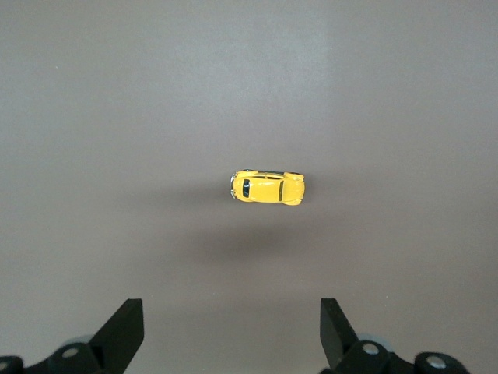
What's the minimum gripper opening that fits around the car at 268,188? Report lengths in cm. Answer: 4.5 cm
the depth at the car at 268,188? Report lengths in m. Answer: 0.426 m
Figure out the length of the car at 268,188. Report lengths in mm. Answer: 109 mm
